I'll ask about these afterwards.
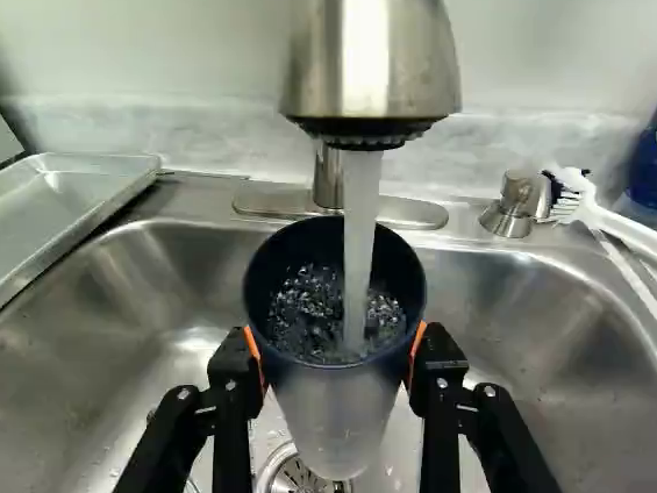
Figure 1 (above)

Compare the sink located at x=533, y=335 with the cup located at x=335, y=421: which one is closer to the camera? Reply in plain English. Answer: Pretty sure it's the cup.
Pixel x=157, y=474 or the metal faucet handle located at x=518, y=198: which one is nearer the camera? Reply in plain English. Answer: Pretty sure it's pixel x=157, y=474.
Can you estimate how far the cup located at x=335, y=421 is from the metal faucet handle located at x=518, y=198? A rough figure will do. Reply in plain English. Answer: Approximately 28 centimetres.
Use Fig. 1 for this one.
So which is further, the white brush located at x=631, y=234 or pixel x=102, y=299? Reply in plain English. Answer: Pixel x=102, y=299 lies farther out.
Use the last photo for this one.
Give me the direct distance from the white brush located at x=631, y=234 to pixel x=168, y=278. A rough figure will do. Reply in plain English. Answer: ~53 centimetres
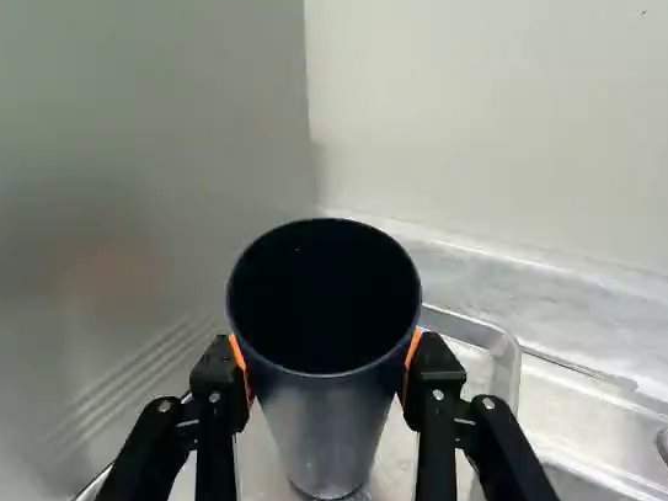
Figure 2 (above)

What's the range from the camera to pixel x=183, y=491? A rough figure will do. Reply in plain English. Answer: The camera is 20 centimetres from pixel x=183, y=491.
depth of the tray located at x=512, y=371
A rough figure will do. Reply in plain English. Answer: The camera is 26 centimetres from the tray located at x=512, y=371.
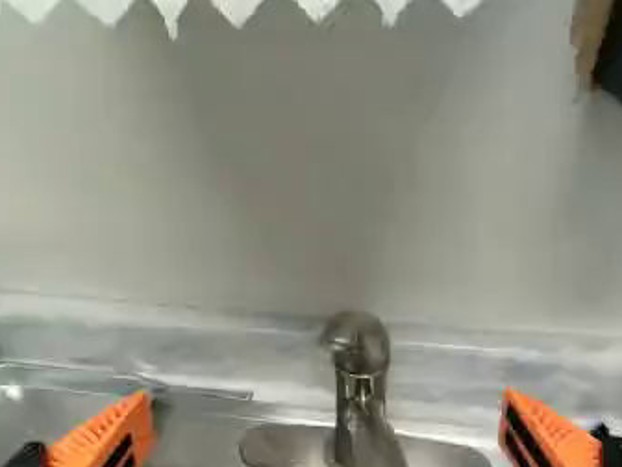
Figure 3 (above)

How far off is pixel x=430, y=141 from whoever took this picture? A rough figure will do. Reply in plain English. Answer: Approximately 36 centimetres.
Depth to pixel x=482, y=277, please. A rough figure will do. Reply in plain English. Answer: 42 centimetres, roughly.
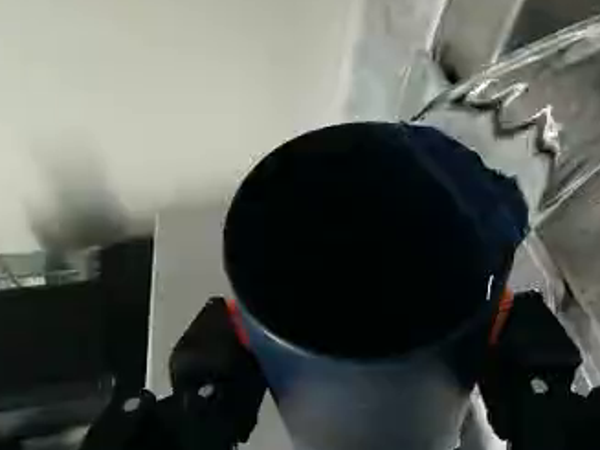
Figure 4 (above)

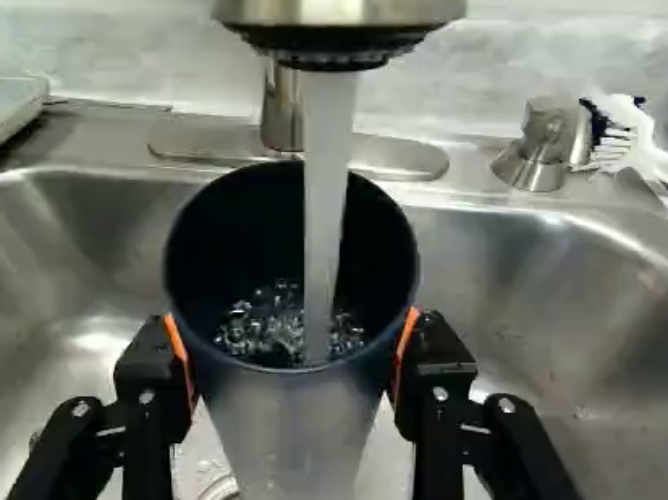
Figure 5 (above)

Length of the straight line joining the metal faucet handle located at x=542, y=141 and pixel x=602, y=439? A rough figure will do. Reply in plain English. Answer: Close to 23 centimetres.
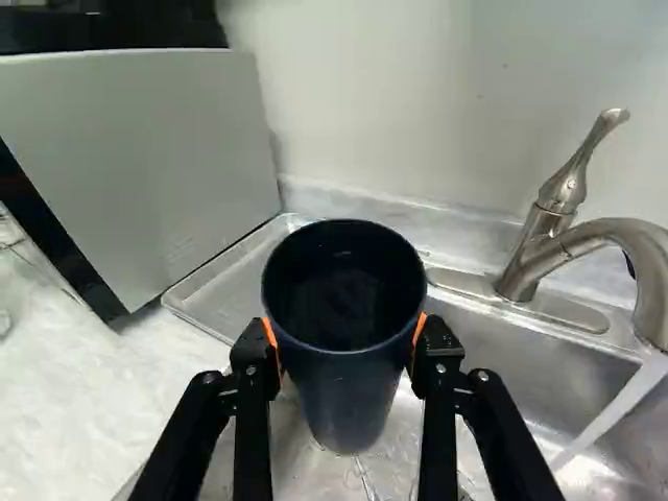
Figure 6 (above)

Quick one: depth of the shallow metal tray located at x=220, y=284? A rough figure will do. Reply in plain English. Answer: 44 centimetres, roughly.
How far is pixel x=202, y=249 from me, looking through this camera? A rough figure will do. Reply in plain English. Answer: Close to 43 centimetres.
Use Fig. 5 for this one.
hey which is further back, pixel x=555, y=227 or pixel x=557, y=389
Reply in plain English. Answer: Pixel x=557, y=389 sits farther back.
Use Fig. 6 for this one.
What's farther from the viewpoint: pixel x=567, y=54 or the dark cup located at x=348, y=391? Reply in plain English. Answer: Pixel x=567, y=54 is farther.
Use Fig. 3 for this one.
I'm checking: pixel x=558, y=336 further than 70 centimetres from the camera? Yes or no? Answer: no
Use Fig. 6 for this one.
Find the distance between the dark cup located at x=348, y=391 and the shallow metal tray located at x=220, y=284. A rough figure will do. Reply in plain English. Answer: Estimated: 39 centimetres.
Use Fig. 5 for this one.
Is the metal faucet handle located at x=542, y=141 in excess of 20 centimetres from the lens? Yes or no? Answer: yes
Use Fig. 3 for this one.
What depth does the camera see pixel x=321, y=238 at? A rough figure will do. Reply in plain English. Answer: Maybe 43 centimetres.
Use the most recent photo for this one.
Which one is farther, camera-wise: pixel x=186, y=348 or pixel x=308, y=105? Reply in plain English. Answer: Pixel x=308, y=105 is further away.
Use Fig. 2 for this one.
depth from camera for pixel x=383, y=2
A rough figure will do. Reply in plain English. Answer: Somewhere near 29 centimetres.
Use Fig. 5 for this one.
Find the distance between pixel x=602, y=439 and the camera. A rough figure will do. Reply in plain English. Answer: The camera is 33 centimetres from pixel x=602, y=439.
